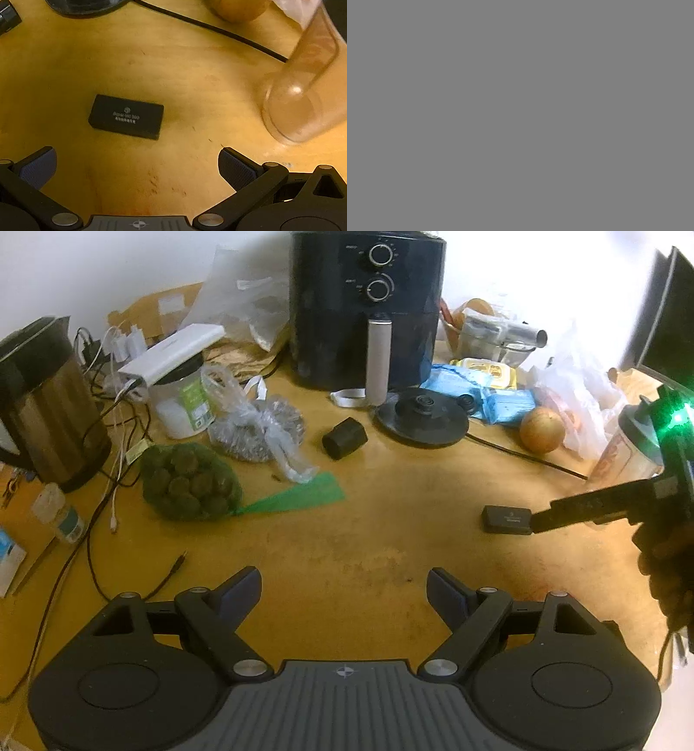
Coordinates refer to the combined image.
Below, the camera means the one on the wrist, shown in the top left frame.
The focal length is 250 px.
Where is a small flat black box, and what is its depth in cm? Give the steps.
Location: (126, 117)
Edges: (91, 110), (161, 123)
Span in the image = sqrt((161 - 91)**2 + (123 - 110)**2) = 71 px
True span ~ 6.9 cm
Distance = focal length * true span / span in the image = 250 * 6.9 / 71 = 24.3 cm
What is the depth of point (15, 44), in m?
0.31
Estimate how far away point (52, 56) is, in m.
0.30
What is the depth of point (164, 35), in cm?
29.1
